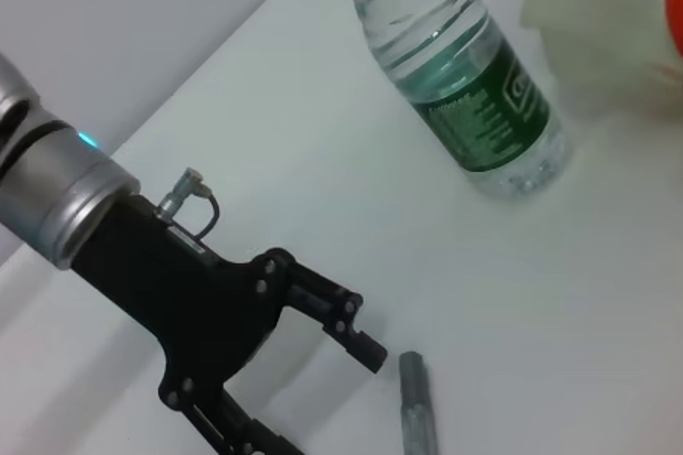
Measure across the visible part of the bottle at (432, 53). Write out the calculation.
Actual size ≈ 5.7 cm
Edges: (394, 84), (485, 11)
Apparent size = √((485 - 394)² + (84 - 11)²) = 117 px
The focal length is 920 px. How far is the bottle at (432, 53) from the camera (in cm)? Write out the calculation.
Depth = focal length × actual size / apparent size = 920 × 5.7 / 117 = 44.8 cm
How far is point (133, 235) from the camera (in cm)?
41.9
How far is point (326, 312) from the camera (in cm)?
42.1
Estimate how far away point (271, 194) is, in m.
0.663
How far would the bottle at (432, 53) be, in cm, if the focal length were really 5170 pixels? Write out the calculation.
Depth = focal length × actual size / apparent size = 5170 × 5.7 / 117 = 251.9 cm
